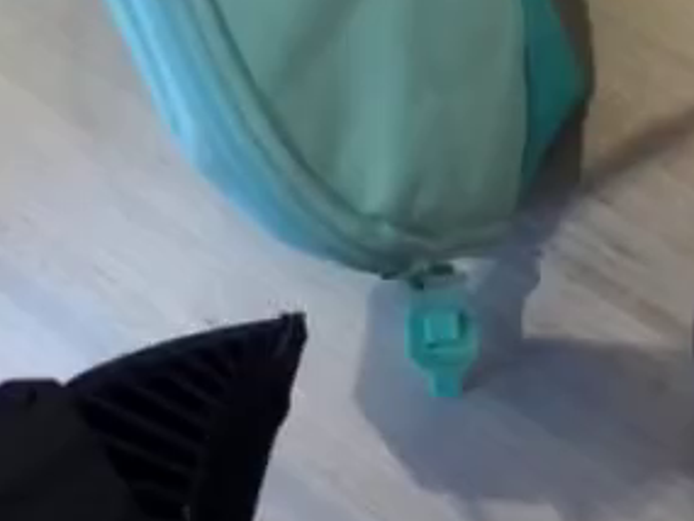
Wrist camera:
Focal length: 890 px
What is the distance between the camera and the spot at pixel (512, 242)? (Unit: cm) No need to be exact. 23
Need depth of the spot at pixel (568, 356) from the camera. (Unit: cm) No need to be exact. 23
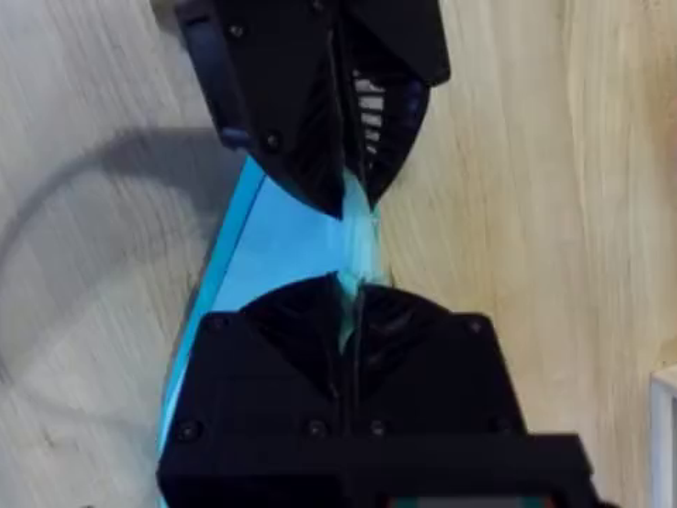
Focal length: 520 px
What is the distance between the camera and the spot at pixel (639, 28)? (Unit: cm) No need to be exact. 32
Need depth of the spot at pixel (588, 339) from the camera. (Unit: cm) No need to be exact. 37
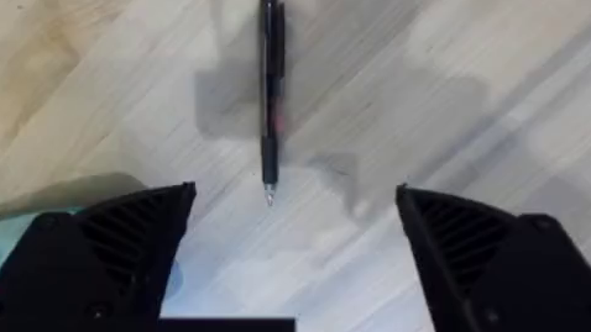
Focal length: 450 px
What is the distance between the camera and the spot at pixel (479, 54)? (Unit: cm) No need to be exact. 29
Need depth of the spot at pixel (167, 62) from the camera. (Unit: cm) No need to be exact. 30
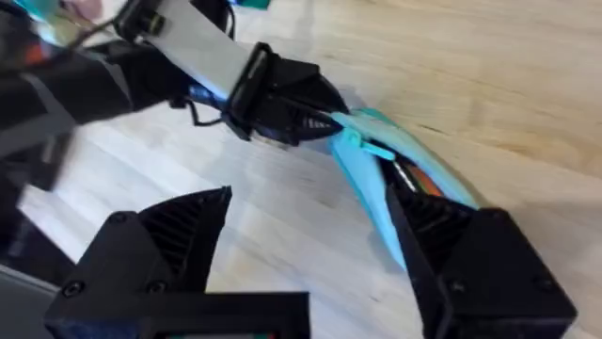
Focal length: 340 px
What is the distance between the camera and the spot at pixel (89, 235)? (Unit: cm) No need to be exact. 66
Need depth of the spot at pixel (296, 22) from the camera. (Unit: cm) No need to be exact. 52
